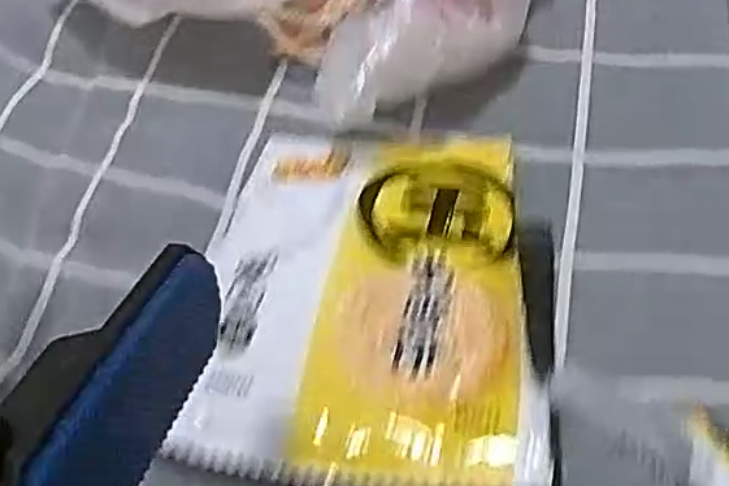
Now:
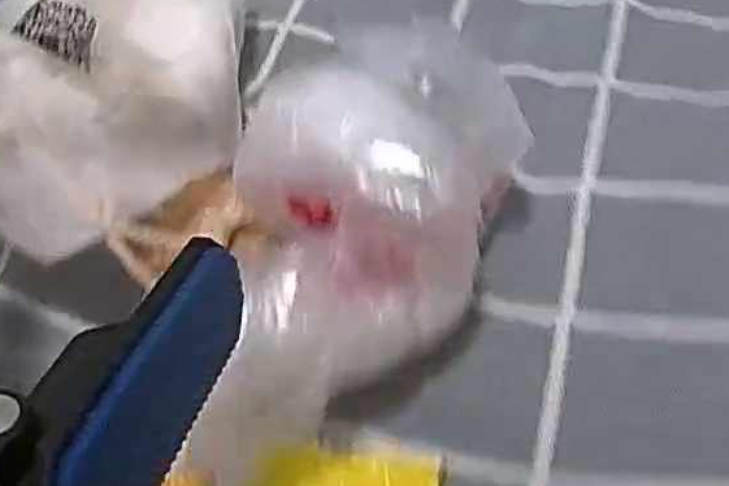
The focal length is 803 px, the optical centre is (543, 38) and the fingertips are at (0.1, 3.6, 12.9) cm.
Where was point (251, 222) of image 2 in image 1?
out of view
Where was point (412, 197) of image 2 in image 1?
out of view
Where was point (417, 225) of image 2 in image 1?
out of view
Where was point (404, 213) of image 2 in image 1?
out of view
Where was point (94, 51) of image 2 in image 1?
out of view
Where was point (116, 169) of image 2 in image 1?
out of view
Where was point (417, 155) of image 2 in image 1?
out of view
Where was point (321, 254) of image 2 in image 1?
out of view
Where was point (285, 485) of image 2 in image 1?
[404, 160]
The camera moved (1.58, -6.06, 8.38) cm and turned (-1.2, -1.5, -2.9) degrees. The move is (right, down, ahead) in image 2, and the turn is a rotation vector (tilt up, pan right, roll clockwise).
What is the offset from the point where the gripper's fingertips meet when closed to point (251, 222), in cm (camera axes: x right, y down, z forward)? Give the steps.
Match in image 1: out of view, so can't triangulate
Estimated depth: about 14.6 cm
Right of the camera: about -5.7 cm
Down from the camera: about 3.6 cm
Offset = (right, down, depth) - fingertips = (-5.7, 3.6, 14.6) - (0.1, 3.6, 12.9) = (-5.8, 0.0, 1.7) cm
Is that point where the fingertips would close? no
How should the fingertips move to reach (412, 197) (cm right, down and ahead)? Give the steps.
Match in image 1: out of view, so can't triangulate
Estimated depth: about 13.7 cm
Right of the camera = (x - centre x) * depth / focal length = (412 - 543) * 13.7 / 803 = -2.2 cm
Down from the camera = (y - centre y) * depth / focal length = (197 - 38) * 13.7 / 803 = 2.7 cm
Offset = (right, down, depth) - fingertips = (-2.2, 2.7, 13.7) - (0.1, 3.6, 12.9) = (-2.3, -0.9, 0.8) cm
Is that point where the fingertips would close? maybe
